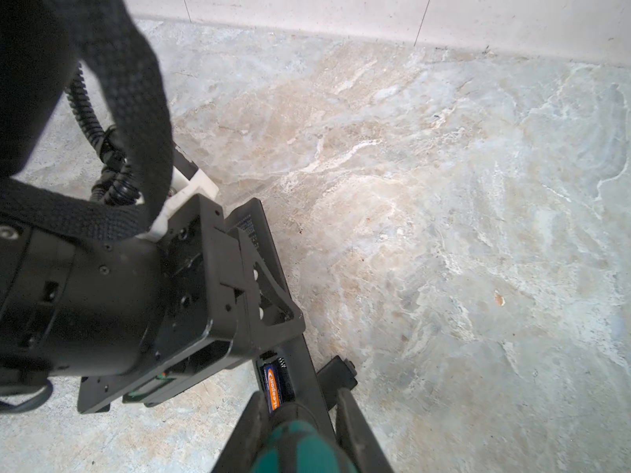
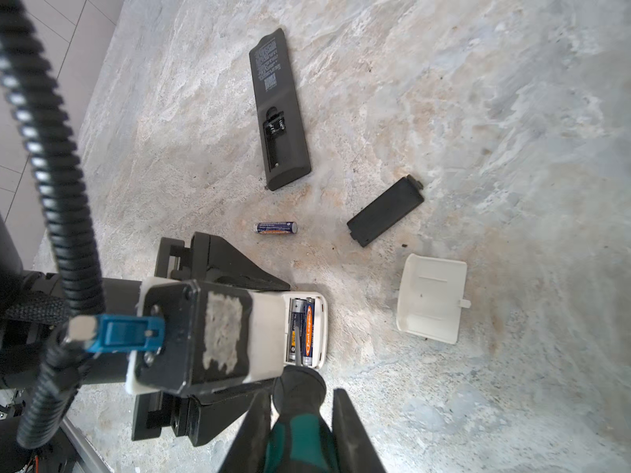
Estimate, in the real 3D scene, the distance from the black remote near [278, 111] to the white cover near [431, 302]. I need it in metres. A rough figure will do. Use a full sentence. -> The segment joining the black remote near [278, 111] and the white cover near [431, 302] has a length of 0.21 meters.
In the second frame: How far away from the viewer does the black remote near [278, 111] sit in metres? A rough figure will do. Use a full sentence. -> The photo places the black remote near [278, 111] at a depth of 0.26 meters.
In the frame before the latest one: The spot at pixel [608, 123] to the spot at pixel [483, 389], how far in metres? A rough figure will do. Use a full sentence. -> Measured point to point, the spot at pixel [608, 123] and the spot at pixel [483, 389] are 0.31 meters apart.
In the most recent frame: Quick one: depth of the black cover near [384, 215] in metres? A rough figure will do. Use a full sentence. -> The distance from the camera to the black cover near [384, 215] comes out to 0.21 meters.
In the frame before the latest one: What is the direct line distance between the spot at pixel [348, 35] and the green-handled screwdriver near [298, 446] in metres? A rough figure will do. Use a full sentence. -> From the spot at pixel [348, 35] to the green-handled screwdriver near [298, 446] it is 0.45 meters.
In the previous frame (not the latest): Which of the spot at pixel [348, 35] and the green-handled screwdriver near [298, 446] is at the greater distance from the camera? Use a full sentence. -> Ranking the spot at pixel [348, 35] and the green-handled screwdriver near [298, 446] by depth, the farther comes out as the spot at pixel [348, 35].
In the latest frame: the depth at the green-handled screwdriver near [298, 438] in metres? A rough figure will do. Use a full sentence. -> The green-handled screwdriver near [298, 438] appears at a camera distance of 0.06 meters.
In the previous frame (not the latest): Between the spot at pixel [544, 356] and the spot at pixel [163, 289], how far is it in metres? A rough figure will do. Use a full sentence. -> The distance from the spot at pixel [163, 289] to the spot at pixel [544, 356] is 0.27 meters.
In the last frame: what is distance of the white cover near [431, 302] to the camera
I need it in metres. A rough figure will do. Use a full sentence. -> The z-distance from the camera to the white cover near [431, 302] is 0.18 meters.
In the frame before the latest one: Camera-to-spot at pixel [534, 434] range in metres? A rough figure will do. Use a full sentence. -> In camera coordinates, the spot at pixel [534, 434] has a depth of 0.19 meters.
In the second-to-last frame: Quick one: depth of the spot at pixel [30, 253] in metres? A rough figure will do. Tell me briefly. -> The depth of the spot at pixel [30, 253] is 0.07 meters.
